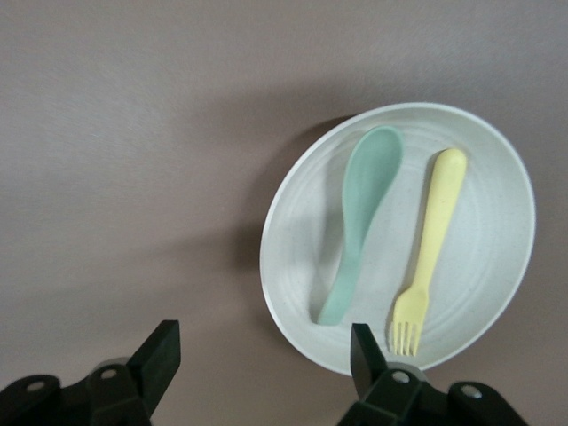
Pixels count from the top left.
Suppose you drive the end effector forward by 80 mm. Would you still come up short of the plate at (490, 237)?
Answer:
yes
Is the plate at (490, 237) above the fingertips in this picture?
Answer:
yes
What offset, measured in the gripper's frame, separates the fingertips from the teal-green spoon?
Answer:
right: 68 mm, up: 94 mm and forward: 67 mm
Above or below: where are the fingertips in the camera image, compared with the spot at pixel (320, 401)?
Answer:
above
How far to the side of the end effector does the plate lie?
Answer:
right: 169 mm
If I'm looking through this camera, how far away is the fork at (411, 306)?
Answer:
269 mm
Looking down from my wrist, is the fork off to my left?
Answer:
no
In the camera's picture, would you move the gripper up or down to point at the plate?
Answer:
up
